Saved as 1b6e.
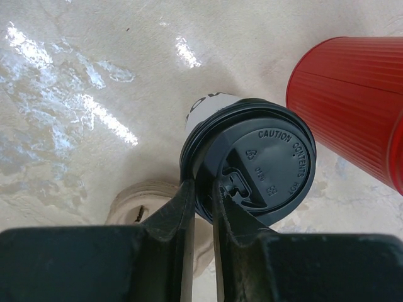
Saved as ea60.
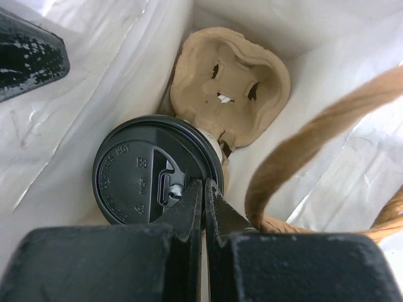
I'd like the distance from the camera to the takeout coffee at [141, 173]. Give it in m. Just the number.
0.157

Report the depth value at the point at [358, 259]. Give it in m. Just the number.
0.031

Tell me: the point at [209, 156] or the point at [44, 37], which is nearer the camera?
point at [44, 37]

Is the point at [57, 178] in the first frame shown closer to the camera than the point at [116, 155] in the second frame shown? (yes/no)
No.

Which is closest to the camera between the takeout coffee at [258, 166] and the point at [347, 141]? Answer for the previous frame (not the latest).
takeout coffee at [258, 166]

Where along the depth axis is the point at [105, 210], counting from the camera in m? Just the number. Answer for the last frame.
0.165

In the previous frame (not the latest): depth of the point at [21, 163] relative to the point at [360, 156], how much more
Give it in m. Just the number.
0.066

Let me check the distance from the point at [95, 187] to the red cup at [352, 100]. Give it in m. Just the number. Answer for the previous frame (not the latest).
0.250

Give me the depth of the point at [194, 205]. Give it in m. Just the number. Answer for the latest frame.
0.099

